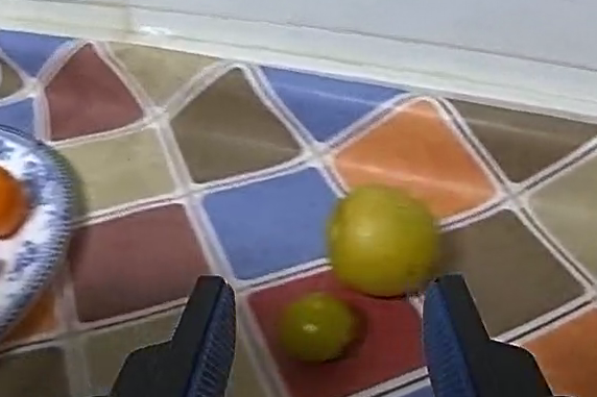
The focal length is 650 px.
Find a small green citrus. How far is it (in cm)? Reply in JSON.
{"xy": [317, 327], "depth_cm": 24.5}
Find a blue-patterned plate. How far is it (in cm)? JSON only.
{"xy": [53, 204], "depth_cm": 31.7}
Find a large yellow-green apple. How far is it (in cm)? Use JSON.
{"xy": [382, 240], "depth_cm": 26.1}
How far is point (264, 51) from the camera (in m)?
0.38
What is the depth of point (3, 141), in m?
0.37
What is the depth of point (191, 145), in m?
0.38
